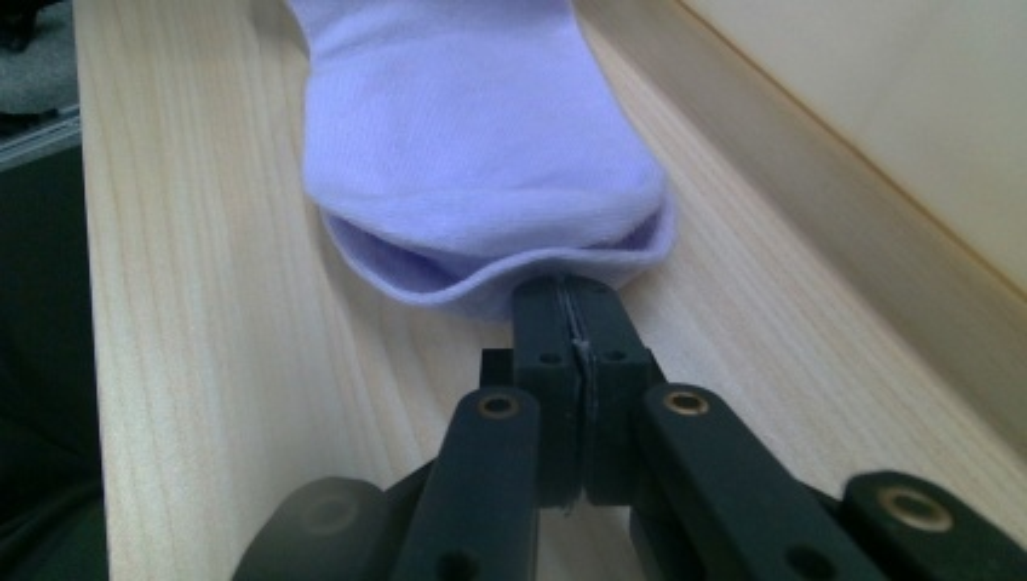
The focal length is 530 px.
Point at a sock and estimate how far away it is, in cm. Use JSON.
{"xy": [461, 71], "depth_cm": 14.7}
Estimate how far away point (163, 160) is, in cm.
15.0
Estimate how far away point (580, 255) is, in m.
0.092
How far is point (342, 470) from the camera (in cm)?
10.5
